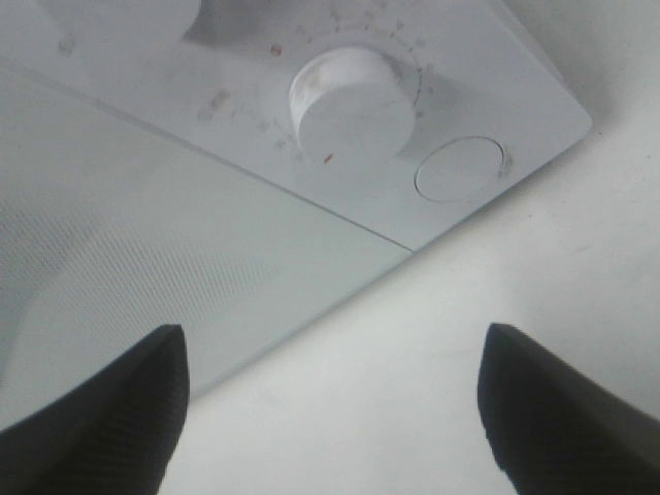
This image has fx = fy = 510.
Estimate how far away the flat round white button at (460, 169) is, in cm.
19.4
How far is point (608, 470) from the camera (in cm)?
7.1
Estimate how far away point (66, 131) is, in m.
0.158
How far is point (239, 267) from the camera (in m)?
0.231
